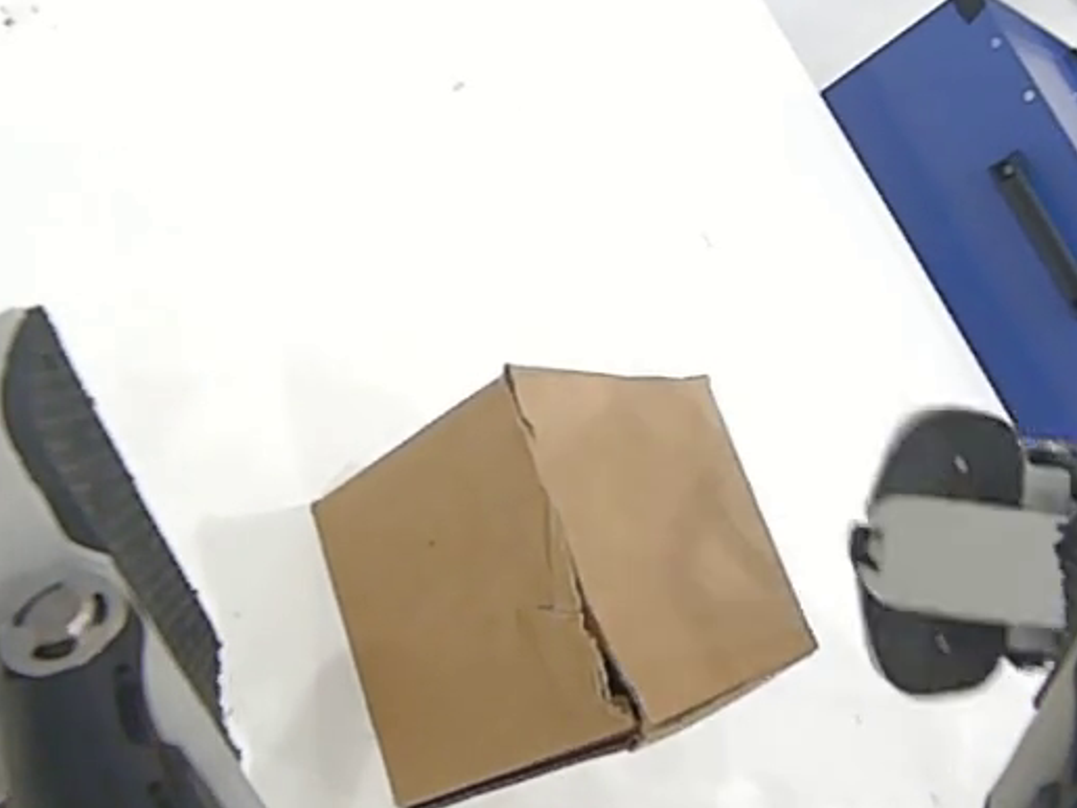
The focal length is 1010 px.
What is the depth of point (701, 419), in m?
0.27
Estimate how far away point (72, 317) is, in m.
0.24
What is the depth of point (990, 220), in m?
0.78
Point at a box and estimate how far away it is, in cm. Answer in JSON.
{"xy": [553, 576], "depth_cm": 21.5}
